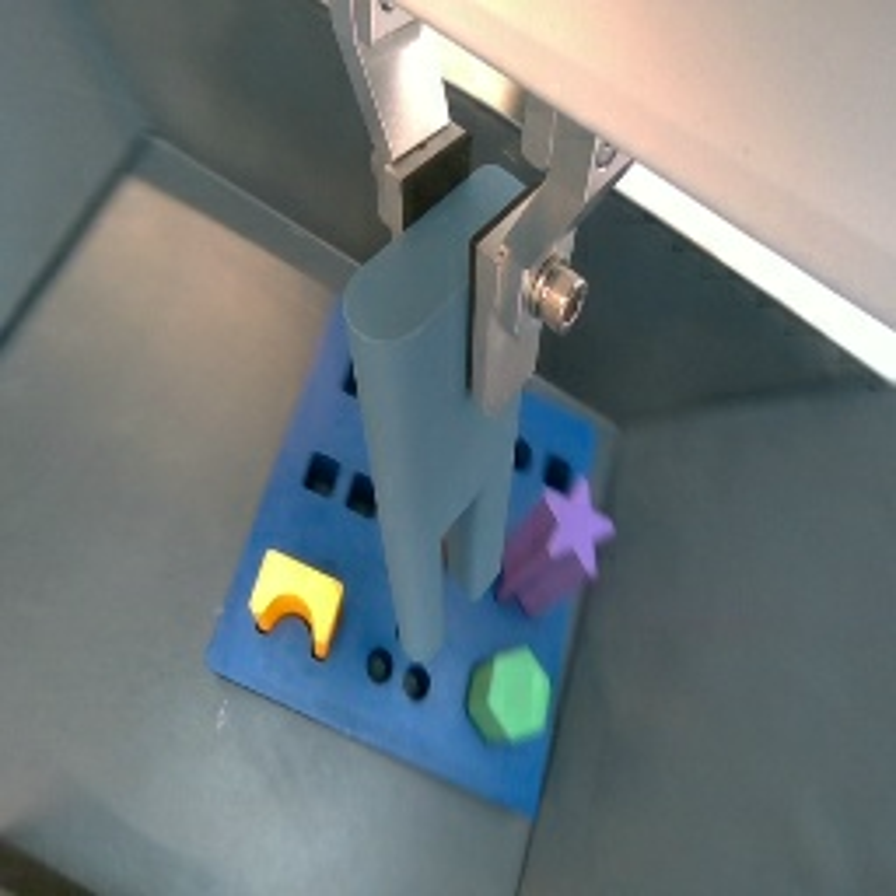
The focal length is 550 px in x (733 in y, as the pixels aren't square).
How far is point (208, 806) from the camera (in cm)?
36.8
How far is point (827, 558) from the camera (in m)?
0.362
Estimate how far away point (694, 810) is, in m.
0.342
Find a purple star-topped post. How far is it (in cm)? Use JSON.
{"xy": [551, 554], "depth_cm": 30.6}
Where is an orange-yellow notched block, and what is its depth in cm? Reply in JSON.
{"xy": [285, 586], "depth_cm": 32.2}
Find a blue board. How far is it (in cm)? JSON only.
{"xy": [320, 509], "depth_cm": 39.0}
